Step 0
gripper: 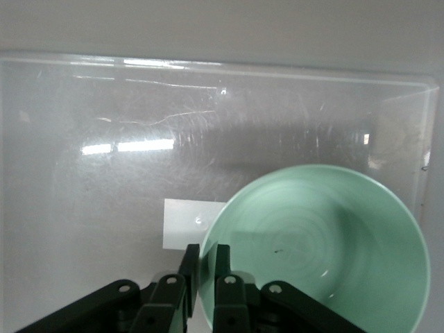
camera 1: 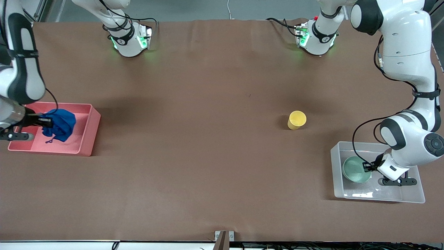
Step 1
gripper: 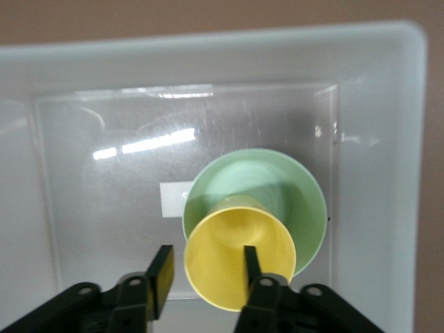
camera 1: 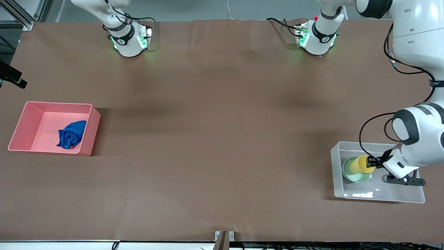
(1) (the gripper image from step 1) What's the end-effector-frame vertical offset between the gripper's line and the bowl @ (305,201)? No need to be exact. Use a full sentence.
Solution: In end-effector coordinates, the vertical delta from the gripper's pointing axis to the bowl @ (305,201) is 3 cm up.
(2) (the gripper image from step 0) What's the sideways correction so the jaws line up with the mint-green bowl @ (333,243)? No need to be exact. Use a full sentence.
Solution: Laterally, the mint-green bowl @ (333,243) lies away from the gripper tips by 9 cm right.
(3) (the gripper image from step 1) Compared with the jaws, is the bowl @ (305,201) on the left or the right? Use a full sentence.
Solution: Relative to my fingers, the bowl @ (305,201) is on my right.
